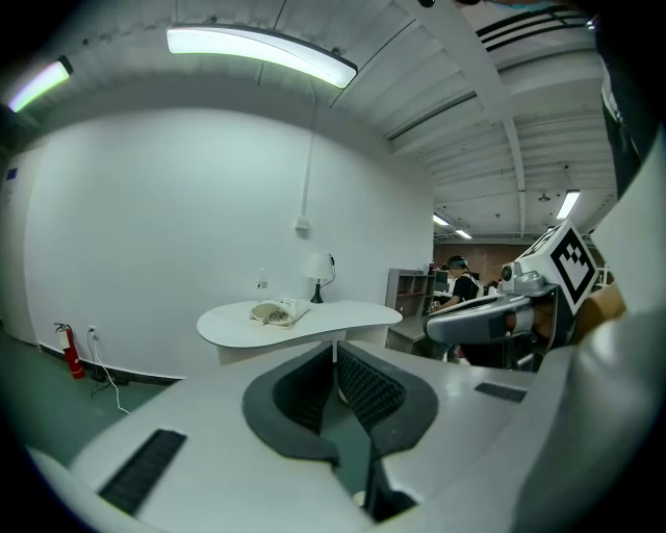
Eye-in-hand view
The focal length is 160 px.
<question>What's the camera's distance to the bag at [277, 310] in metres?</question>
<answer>Approx. 0.74 meters.</answer>
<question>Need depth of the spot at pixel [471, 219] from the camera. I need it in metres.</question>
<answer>Approx. 3.55 meters.</answer>
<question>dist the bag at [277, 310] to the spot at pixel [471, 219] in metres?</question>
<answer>Approx. 5.36 meters.</answer>
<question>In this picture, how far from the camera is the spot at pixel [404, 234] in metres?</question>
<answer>Approx. 1.75 meters.</answer>
